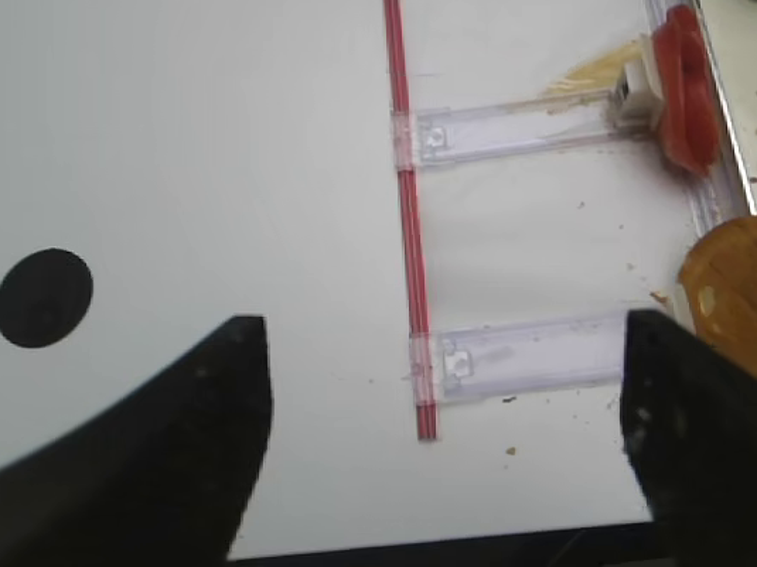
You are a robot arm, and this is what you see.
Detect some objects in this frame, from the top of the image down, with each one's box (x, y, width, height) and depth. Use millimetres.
1. red plastic clip: [652, 6, 67, 171], 359 mm
2. clear plastic strip: [395, 89, 254, 79], 424 mm
3. clear plastic strip: [412, 308, 218, 95], 373 mm

